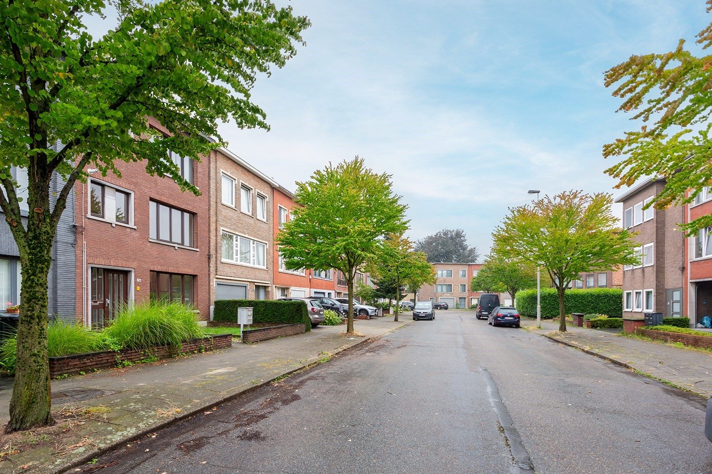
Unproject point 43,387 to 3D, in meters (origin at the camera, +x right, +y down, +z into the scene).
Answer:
(-3.75, 1.81, 5.56)

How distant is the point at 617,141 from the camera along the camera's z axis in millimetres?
9159

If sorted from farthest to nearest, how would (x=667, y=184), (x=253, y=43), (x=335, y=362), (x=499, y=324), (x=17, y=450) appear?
1. (x=499, y=324)
2. (x=335, y=362)
3. (x=667, y=184)
4. (x=253, y=43)
5. (x=17, y=450)

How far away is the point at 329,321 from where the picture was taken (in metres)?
25.3

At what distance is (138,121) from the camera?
19.4 ft

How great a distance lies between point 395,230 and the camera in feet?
66.0

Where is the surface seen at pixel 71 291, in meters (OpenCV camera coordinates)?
(-8.55, 1.64, 13.93)

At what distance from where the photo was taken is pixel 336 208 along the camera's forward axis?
62.0 ft

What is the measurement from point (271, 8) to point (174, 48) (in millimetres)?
1340

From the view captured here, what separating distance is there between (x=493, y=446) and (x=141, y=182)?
16.3m

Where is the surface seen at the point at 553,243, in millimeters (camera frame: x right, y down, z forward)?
(9354, 332, 22007)

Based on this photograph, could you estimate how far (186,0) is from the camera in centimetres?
576

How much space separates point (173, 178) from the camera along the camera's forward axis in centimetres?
723

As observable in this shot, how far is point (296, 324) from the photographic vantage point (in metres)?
19.0

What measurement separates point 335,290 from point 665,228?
90.8 feet

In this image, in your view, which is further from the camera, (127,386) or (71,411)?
(127,386)

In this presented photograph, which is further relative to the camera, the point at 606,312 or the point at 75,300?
the point at 606,312

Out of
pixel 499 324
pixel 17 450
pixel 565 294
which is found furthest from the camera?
pixel 565 294

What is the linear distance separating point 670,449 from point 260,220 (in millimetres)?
25342

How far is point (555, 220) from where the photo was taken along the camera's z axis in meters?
22.4

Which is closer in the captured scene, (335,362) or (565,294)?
(335,362)

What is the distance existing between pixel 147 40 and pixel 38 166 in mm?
2137

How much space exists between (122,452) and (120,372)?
4.68 metres
